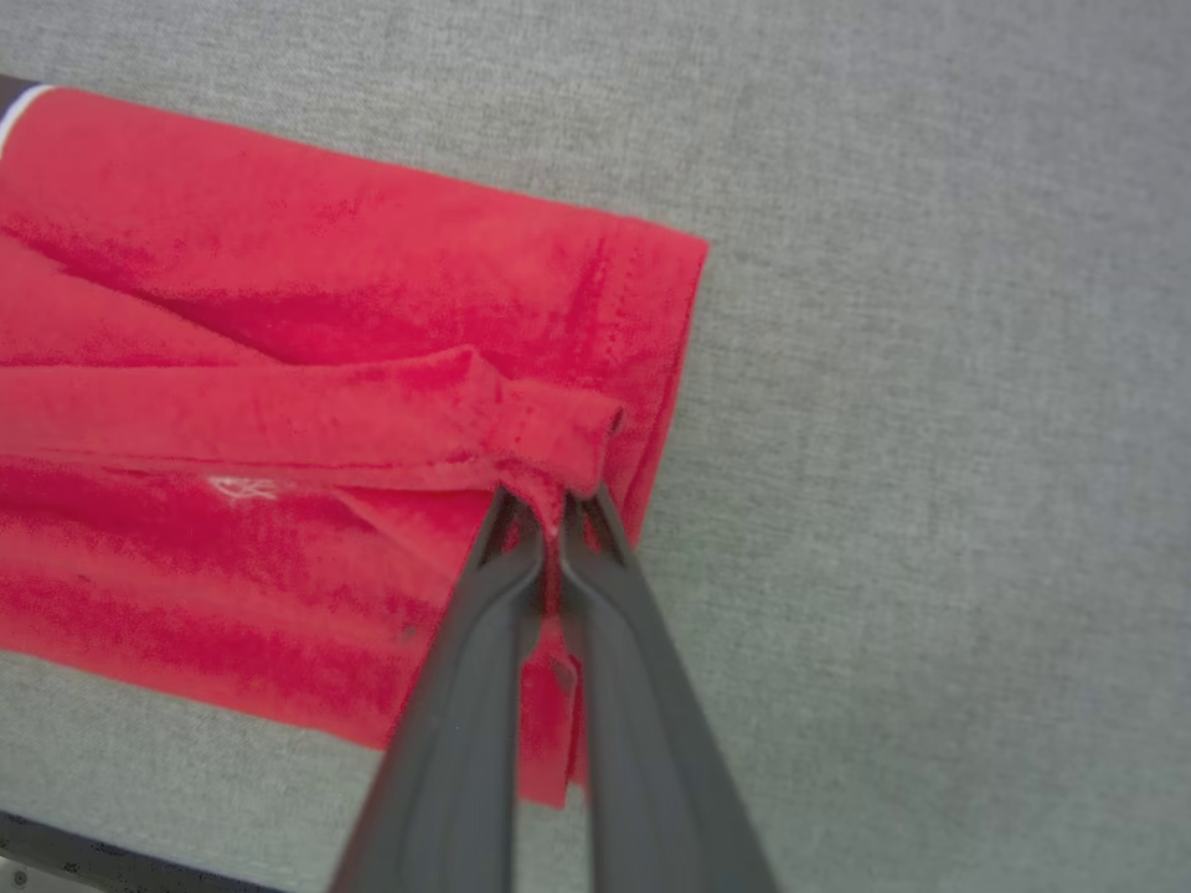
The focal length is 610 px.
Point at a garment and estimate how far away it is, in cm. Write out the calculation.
Position in the image: (173, 355)
Edges: (108, 675), (235, 127)
Span in the image = sqrt((235 - 108)**2 + (675 - 127)**2) = 563 px
Actual span ~ 12.5 cm
Distance from the camera = focal length * actual span / span in the image = 610 * 12.5 / 563 = 13.5 cm
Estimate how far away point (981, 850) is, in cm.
13.2
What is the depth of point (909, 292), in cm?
13.7
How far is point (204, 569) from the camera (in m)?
0.131
